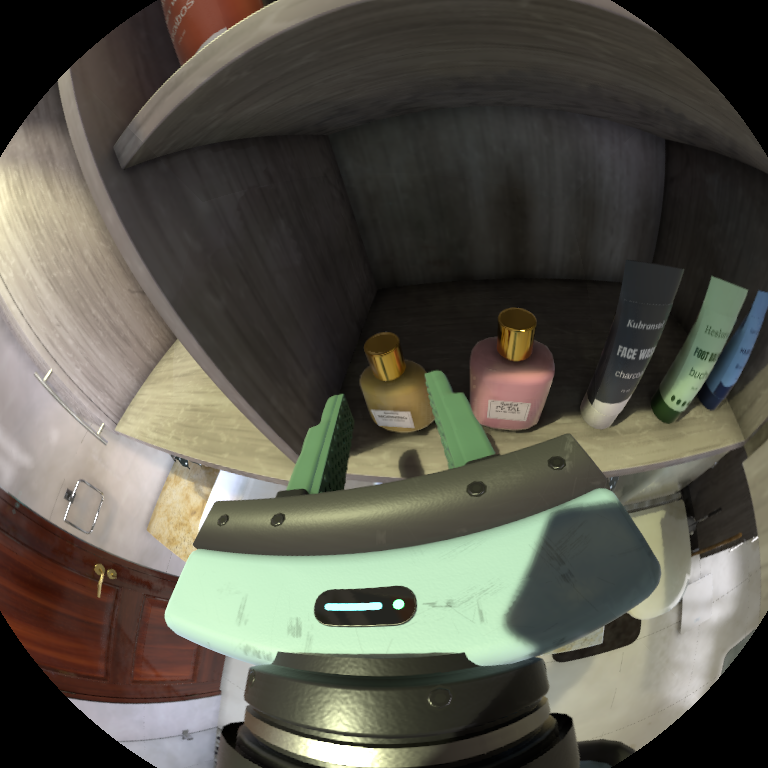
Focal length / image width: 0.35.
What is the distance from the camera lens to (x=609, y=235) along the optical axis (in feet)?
0.803

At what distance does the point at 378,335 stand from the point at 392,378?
0.031 meters

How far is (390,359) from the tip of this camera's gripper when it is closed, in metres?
0.030

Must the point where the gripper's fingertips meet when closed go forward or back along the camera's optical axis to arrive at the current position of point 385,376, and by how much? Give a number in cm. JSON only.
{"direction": "forward", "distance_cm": 2.8}

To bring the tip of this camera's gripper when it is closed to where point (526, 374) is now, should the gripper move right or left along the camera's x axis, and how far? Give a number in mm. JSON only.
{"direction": "right", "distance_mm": 85}

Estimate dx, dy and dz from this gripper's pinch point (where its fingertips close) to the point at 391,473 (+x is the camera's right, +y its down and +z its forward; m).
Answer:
(0.004, 0.062, 0.049)

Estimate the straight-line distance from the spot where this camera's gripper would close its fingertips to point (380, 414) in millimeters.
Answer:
52

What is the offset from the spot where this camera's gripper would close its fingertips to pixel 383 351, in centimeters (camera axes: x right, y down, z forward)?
(-0.3, -2.9, 1.6)

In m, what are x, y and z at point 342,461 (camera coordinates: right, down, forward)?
(-0.019, 0.035, 0.117)

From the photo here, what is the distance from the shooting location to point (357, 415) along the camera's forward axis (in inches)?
9.80

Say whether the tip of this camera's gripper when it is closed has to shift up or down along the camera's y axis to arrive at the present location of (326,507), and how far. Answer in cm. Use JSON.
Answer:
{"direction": "down", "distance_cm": 2.3}

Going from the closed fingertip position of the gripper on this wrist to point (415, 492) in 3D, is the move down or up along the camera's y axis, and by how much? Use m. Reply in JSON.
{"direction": "down", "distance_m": 0.017}

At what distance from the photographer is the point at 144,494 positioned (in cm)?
74.5

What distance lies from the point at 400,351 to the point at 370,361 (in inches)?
0.82

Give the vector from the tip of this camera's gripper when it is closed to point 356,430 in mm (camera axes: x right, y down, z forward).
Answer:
(-27, 33, 85)

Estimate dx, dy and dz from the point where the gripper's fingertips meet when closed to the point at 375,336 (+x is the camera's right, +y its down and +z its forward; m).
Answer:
(-0.008, -0.041, 0.029)

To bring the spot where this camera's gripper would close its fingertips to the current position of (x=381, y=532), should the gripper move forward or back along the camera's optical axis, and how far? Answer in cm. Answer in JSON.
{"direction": "back", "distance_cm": 10.1}

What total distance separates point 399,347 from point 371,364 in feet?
0.072

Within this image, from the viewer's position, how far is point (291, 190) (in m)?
0.182

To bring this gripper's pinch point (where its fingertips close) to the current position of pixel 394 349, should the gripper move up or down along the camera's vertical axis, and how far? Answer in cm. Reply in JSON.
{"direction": "up", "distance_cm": 3.0}
